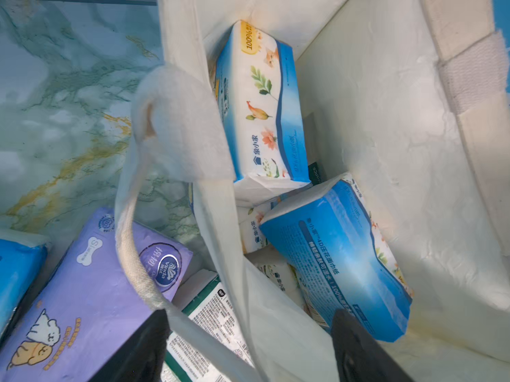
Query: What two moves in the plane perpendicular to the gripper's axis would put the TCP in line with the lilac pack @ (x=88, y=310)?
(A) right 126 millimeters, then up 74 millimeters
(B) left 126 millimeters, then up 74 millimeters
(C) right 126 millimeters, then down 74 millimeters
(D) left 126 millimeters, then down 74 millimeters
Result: (D) left 126 millimeters, then down 74 millimeters
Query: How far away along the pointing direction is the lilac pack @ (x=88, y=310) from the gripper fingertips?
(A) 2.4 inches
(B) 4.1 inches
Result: (A) 2.4 inches
